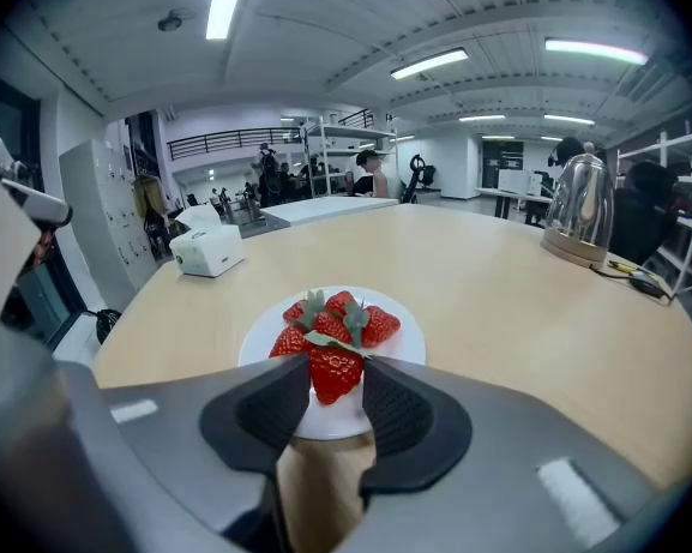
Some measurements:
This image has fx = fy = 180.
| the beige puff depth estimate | can't see any beige puff |
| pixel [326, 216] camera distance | 69.8 centimeters |
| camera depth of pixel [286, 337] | 12.4 centimeters |
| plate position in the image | [405, 341] |
